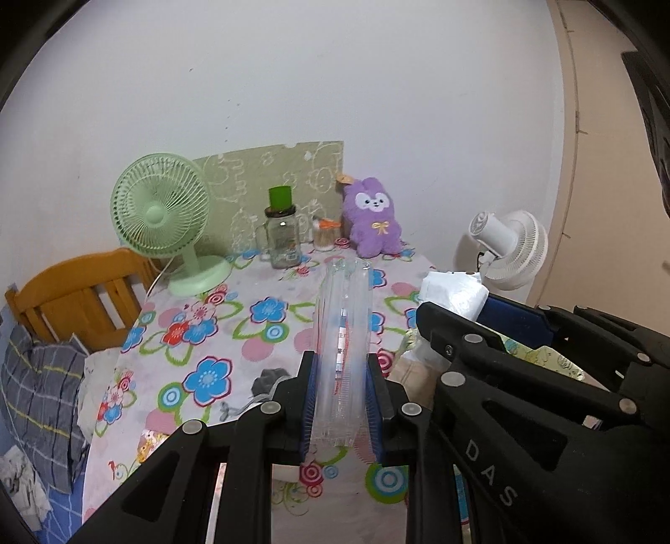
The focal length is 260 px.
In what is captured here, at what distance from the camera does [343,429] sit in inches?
3.98

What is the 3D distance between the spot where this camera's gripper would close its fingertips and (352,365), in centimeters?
2.0

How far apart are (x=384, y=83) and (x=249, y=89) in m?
0.356

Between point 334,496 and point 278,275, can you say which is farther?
point 278,275

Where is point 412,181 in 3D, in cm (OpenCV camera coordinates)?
(22.5, -33.6, 70.5)

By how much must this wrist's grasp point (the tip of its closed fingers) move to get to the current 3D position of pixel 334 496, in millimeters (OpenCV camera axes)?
(-3, 175, 74)

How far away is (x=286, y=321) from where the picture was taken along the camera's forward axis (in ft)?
1.446

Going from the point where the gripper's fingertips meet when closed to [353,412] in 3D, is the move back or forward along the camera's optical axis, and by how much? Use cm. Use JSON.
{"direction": "back", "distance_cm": 2.8}

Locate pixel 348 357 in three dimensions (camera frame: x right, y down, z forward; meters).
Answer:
(0.005, 0.030, 0.115)

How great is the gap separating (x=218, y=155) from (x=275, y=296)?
0.394 metres

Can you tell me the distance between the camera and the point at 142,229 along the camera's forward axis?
36.8 cm

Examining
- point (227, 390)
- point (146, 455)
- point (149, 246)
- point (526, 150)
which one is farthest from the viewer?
point (526, 150)

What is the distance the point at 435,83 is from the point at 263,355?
0.839 m

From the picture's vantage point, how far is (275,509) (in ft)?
0.622

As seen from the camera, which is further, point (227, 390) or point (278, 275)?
point (278, 275)

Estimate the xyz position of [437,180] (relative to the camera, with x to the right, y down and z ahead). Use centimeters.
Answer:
(31.5, -35.5, 72.0)

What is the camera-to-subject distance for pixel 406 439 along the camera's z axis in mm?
67

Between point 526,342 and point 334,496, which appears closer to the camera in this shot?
point 526,342

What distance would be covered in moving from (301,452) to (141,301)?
33.61 inches

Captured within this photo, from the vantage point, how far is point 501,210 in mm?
842

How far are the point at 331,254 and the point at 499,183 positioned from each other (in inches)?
28.12

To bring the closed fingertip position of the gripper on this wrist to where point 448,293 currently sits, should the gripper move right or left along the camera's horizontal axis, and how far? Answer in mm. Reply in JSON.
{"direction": "right", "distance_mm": 56}

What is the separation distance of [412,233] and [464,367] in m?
0.786

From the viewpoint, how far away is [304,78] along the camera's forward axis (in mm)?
473

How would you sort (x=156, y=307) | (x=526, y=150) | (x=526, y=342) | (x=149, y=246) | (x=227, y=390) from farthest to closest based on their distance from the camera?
(x=526, y=150), (x=156, y=307), (x=149, y=246), (x=227, y=390), (x=526, y=342)

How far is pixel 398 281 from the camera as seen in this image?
0.534 metres

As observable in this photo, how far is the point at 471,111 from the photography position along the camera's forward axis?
1.980 feet
